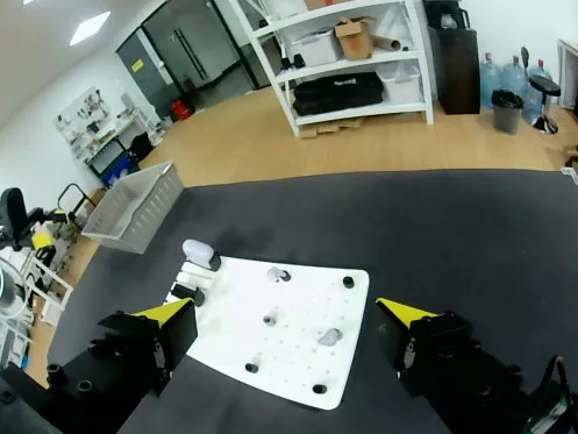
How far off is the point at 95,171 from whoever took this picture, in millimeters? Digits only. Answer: 3177
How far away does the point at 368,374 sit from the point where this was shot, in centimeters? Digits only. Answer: 19.7
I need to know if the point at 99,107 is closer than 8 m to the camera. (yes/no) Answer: yes
